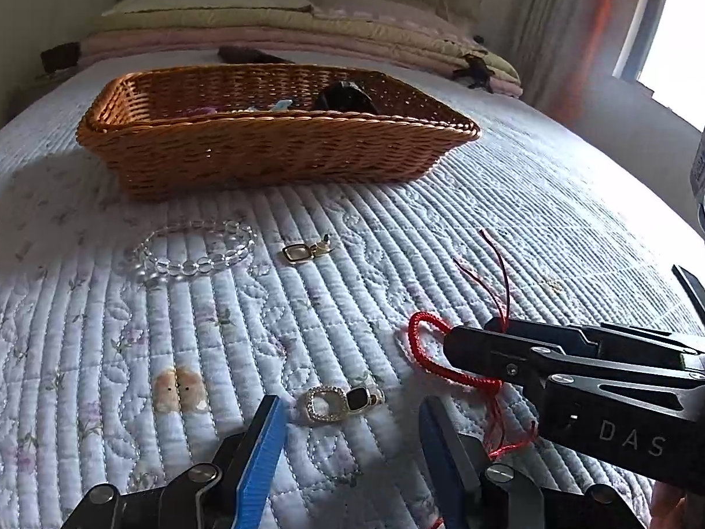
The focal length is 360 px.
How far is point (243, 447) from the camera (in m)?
0.09
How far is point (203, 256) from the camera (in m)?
0.17
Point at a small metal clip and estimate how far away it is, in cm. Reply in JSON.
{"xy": [297, 253], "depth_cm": 19.3}
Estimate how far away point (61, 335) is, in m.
0.12
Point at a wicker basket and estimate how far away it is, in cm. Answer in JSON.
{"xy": [146, 125], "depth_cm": 14.2}
